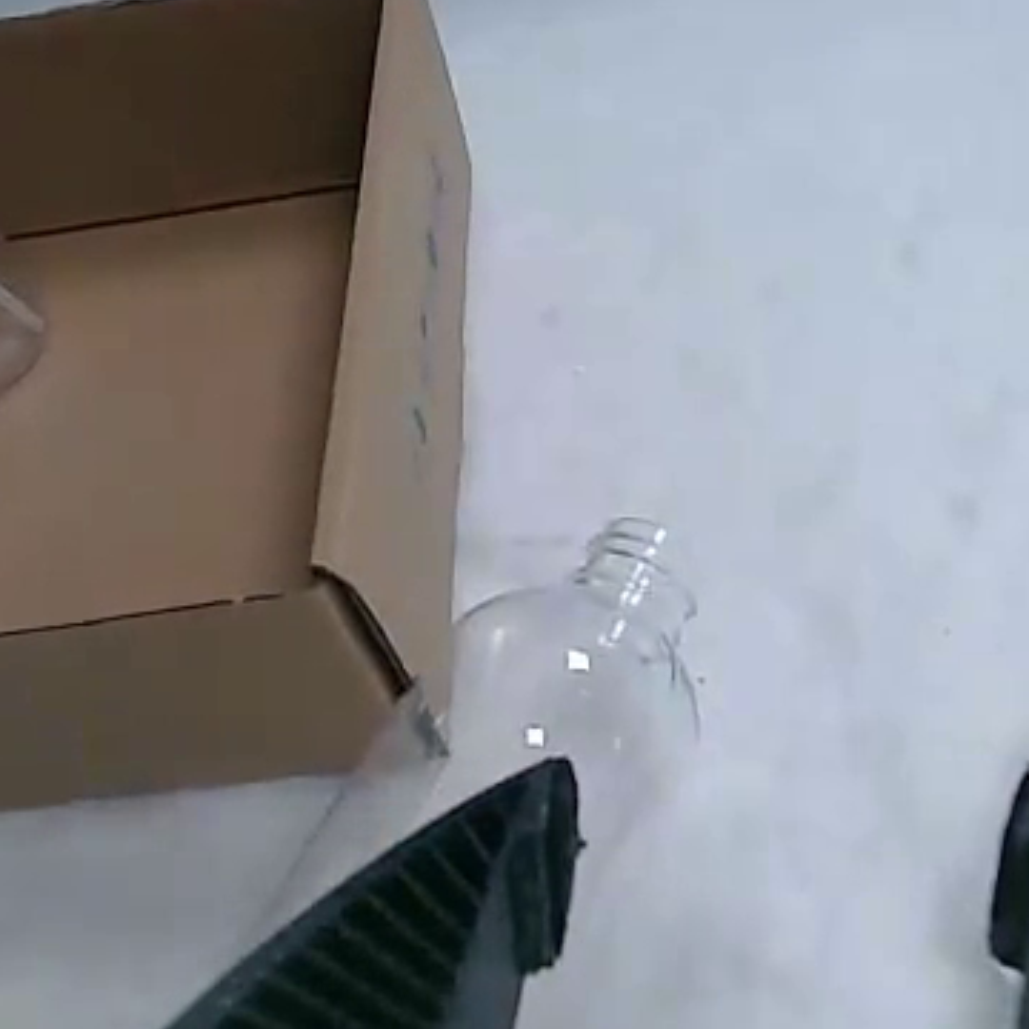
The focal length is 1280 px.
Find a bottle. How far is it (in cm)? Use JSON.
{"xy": [570, 667], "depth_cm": 22.3}
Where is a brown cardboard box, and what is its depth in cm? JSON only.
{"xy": [215, 653], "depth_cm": 18.2}
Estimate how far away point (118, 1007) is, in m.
0.20
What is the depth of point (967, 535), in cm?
22.7
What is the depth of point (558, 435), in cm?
25.2
